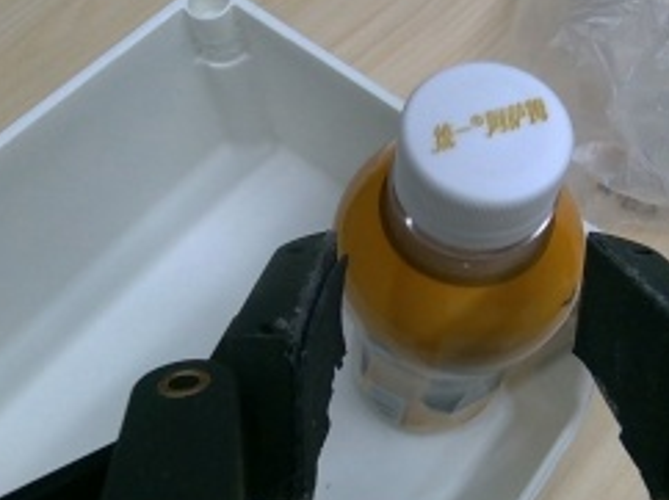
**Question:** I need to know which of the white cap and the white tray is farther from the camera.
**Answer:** the white tray

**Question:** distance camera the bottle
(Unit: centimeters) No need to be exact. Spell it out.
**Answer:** ten centimetres

